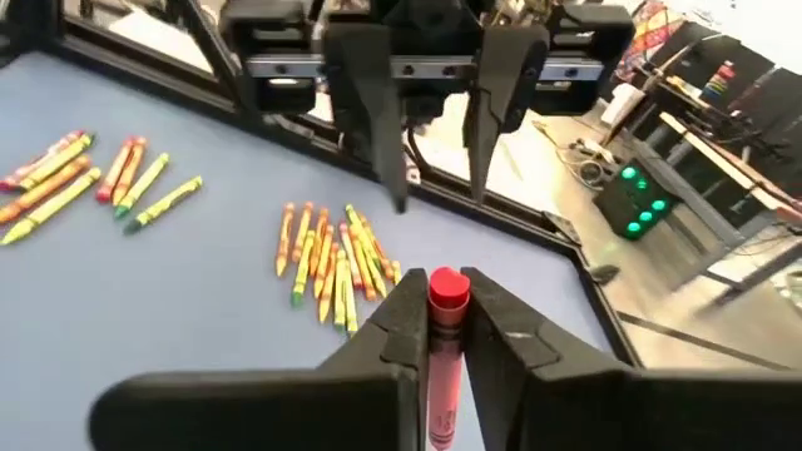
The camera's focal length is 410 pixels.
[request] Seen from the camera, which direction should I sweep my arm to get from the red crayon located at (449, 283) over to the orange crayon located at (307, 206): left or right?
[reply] Left.
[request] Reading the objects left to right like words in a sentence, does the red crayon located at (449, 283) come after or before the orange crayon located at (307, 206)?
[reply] After.
